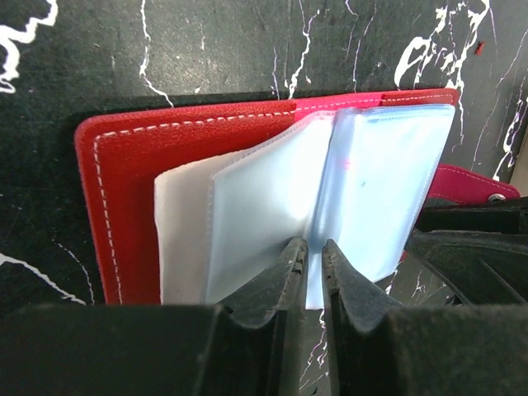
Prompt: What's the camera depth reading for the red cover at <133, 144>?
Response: 85 millimeters

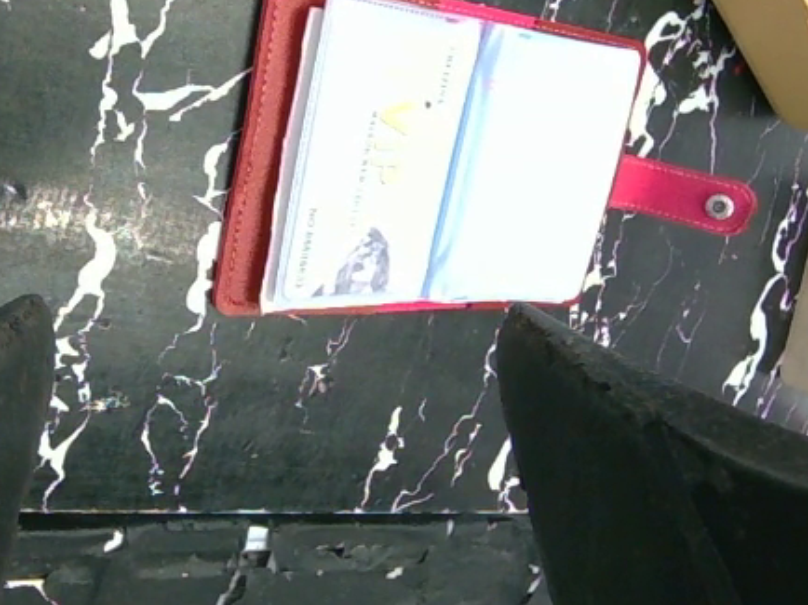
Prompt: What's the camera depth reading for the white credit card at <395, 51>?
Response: 238 millimeters

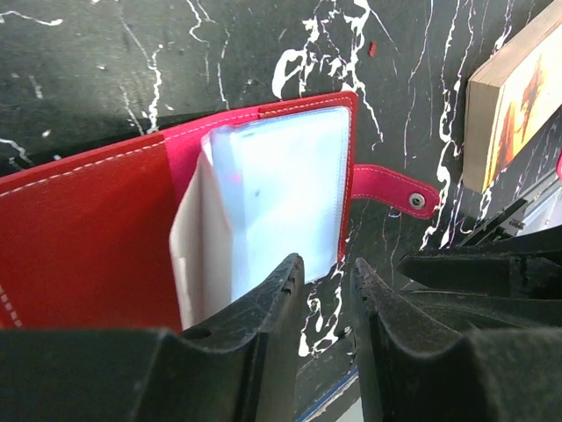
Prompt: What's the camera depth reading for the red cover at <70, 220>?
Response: 113 millimeters

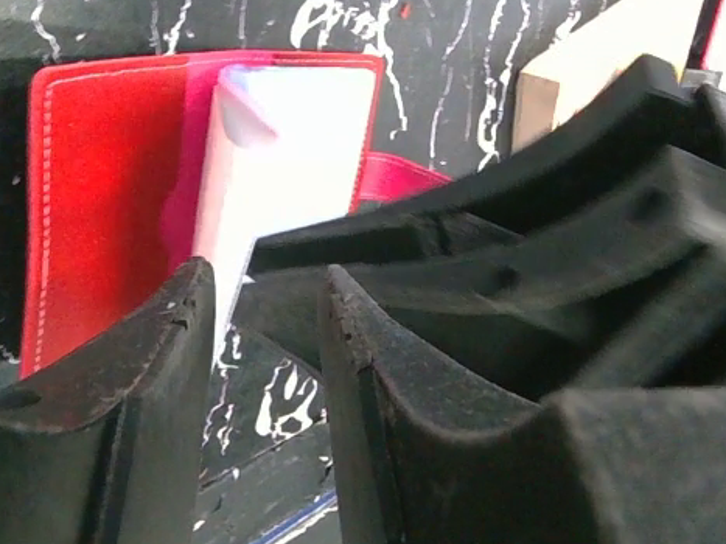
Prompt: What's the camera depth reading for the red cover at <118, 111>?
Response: 195 millimeters

